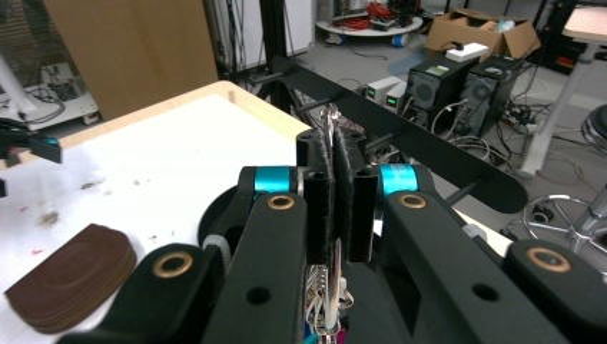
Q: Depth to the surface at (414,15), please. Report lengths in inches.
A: It's 113.6 inches away.
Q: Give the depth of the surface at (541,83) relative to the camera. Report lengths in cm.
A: The surface at (541,83) sits about 207.1 centimeters away.
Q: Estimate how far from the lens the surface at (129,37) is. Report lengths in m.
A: 1.664 meters or so.
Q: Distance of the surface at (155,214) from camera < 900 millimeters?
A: yes
